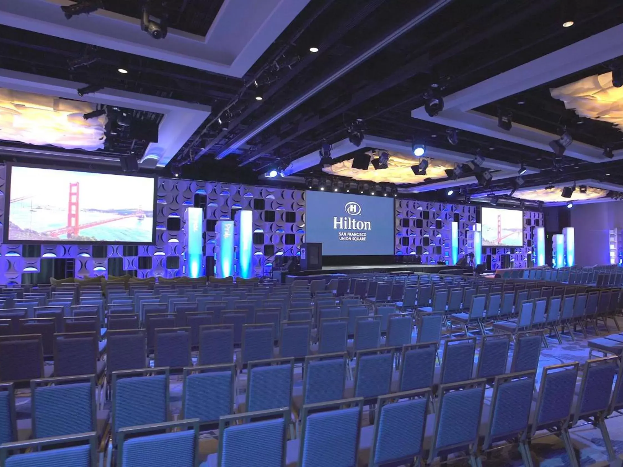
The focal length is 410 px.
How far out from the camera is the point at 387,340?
516 centimetres

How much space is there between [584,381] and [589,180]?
17.0m

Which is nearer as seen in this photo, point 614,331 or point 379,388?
point 379,388

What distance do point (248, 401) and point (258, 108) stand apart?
775 centimetres

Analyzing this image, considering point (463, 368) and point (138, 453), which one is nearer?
point (138, 453)

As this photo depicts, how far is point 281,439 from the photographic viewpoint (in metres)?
2.07

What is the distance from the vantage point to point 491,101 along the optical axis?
7.88 m

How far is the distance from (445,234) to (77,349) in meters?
21.3

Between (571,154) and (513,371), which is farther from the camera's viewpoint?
(571,154)

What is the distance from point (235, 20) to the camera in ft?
19.4

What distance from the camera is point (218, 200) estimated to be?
16.6 m

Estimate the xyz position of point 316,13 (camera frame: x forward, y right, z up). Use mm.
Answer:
(5278, 73, 2827)

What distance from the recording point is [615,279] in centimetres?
1241

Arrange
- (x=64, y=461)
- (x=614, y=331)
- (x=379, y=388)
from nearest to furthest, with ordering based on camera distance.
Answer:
(x=64, y=461)
(x=379, y=388)
(x=614, y=331)

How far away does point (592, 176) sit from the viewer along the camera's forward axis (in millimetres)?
15212

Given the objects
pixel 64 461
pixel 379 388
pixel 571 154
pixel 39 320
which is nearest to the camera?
pixel 64 461

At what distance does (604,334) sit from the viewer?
7422mm

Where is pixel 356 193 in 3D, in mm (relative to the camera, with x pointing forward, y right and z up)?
(19387, 2170, 1912)

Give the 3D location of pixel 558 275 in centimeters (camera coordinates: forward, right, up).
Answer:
(1431, 903, -152)

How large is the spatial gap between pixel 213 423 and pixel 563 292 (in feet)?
22.0

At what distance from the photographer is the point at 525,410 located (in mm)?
2769

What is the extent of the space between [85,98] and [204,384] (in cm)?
764

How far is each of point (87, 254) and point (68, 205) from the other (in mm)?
1866
